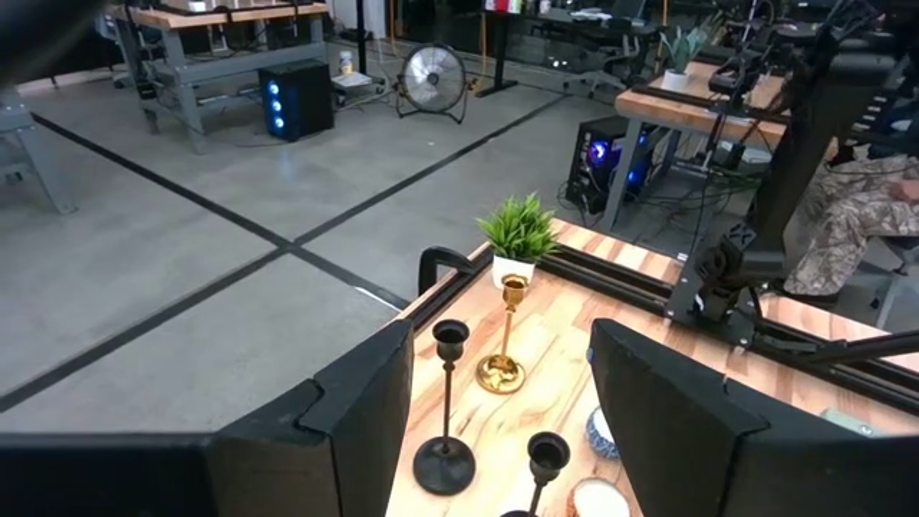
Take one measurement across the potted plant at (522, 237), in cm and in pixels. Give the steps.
Actual size ≈ 9.9 cm
Edge pixels: (491, 246), (550, 231)
Size in the image = √((550 - 491)² + (246 - 231)²) = 61 px
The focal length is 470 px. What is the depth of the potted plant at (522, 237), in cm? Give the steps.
Distance from the camera = focal length · actual size / size in the image = 470 · 9.9 / 61 = 76.3 cm
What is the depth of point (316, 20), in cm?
399.1
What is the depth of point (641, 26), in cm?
410.2
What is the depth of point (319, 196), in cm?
302.3
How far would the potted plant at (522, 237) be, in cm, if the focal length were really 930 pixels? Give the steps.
Distance from the camera = focal length · actual size / size in the image = 930 · 9.9 / 61 = 150.9 cm
